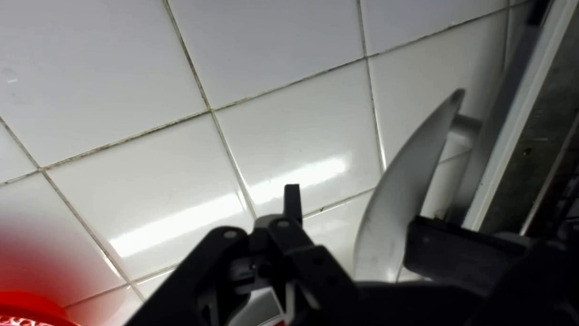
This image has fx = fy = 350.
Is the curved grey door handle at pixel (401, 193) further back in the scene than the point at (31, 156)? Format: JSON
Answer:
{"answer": false}
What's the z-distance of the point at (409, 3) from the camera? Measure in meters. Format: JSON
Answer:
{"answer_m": 0.229}
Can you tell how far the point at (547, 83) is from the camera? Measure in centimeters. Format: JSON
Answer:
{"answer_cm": 23.5}
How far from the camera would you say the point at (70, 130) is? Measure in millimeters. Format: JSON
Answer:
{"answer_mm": 211}
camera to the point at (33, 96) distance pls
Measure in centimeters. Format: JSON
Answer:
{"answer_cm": 19.7}
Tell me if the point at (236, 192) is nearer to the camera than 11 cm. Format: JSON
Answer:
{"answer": false}
